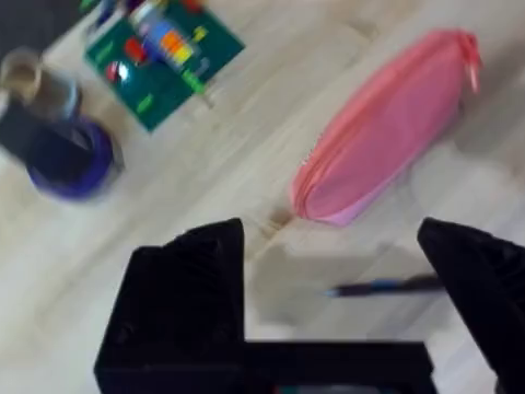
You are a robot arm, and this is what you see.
Give your best guess for how wide the bag is. Reply in plain English. Answer: About 9.0 cm, judging by the image.
What's the distance from my viewpoint to the bag? Reply in plain English. Answer: I'd estimate 37.1 cm.
Whats the length of the bag
Reply in plain English. Answer: Around 23.6 cm long.
